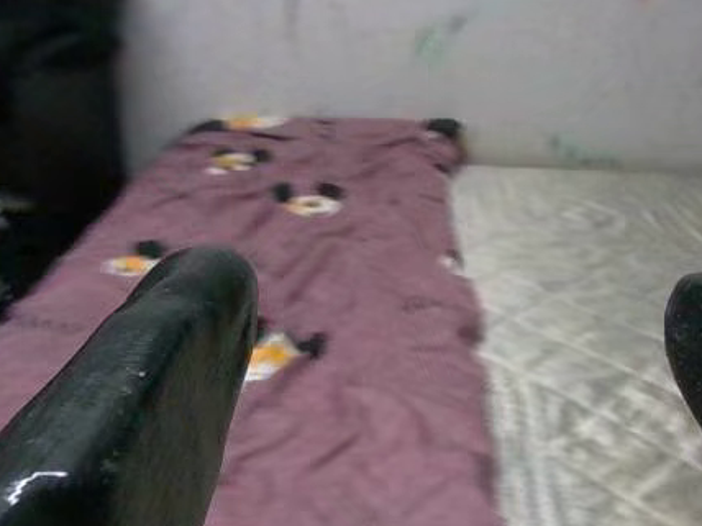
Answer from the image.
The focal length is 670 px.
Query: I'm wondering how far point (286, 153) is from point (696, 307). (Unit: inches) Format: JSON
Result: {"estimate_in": 51.3}
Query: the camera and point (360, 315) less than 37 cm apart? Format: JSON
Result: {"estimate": false}
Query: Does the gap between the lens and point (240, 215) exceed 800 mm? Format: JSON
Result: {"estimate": true}
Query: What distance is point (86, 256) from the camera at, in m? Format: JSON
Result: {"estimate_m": 1.038}
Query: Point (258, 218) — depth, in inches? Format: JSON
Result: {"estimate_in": 44.6}
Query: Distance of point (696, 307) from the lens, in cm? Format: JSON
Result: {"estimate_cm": 9.0}
